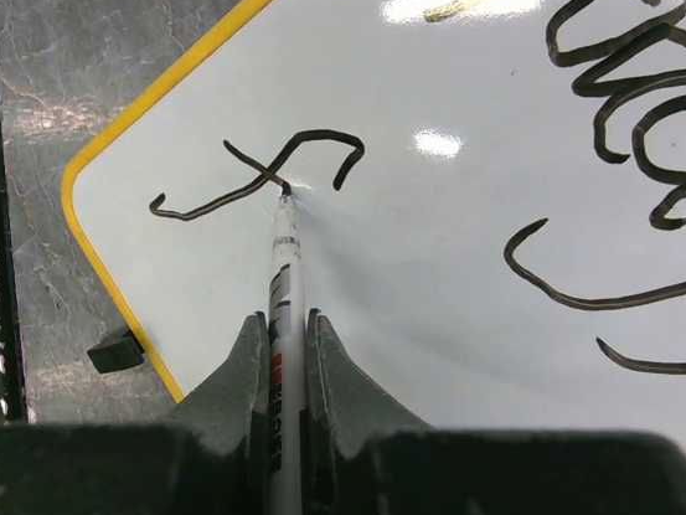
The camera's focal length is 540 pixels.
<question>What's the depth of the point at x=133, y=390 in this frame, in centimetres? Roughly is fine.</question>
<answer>26cm.</answer>
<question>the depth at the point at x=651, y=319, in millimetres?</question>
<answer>153mm.</answer>
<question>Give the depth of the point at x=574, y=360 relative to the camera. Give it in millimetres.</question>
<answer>165mm.</answer>
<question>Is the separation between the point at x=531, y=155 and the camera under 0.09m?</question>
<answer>No.</answer>
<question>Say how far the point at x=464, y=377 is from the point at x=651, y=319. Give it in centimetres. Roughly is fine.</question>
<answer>6cm.</answer>
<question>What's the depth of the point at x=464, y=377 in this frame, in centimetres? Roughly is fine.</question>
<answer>18cm.</answer>
